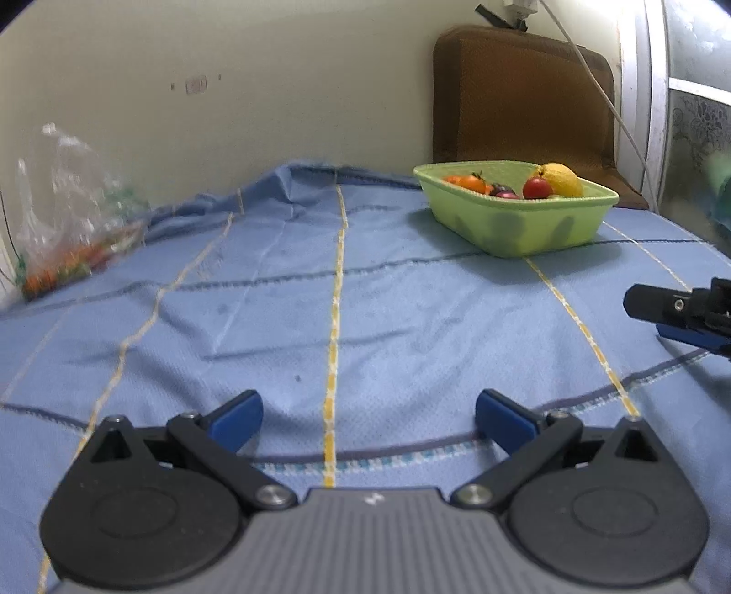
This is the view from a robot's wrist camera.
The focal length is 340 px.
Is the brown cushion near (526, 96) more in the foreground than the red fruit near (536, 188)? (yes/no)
no
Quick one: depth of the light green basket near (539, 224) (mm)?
approx. 231 mm
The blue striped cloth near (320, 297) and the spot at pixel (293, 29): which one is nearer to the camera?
the blue striped cloth near (320, 297)
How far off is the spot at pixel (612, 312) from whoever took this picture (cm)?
approx. 19.0 cm
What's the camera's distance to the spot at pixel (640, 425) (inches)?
approx. 2.7 in
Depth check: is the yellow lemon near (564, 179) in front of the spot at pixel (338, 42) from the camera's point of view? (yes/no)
yes
